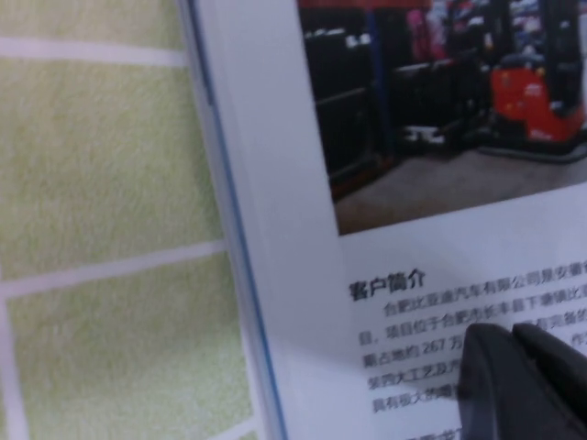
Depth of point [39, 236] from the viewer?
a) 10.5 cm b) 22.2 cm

a)

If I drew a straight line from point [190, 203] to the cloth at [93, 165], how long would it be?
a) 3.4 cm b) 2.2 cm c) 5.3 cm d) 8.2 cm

b)

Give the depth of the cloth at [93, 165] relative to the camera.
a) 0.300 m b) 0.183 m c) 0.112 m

c)

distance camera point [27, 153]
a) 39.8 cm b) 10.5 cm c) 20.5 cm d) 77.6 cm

b)

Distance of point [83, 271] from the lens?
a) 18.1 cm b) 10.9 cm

b)

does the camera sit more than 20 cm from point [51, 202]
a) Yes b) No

b)

